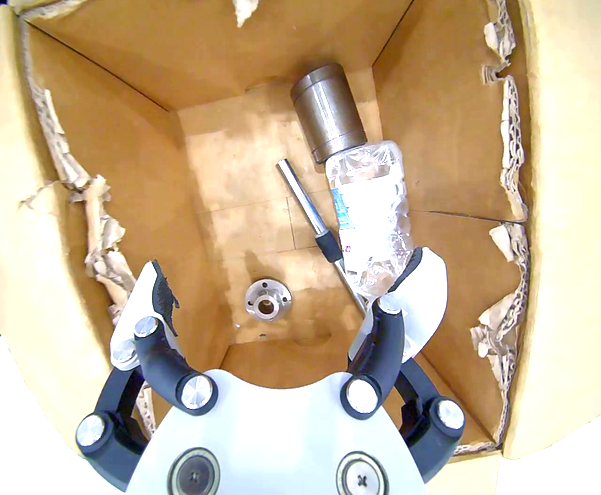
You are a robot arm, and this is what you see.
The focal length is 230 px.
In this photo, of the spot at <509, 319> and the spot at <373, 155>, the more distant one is the spot at <373, 155>.
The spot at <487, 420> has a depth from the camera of 32.9 centimetres.
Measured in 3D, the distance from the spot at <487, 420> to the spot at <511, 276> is 26.0 centimetres.
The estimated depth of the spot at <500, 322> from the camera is 28.7 centimetres.
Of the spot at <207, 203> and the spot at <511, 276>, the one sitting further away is the spot at <207, 203>.
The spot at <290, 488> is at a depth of 10.4 centimetres.
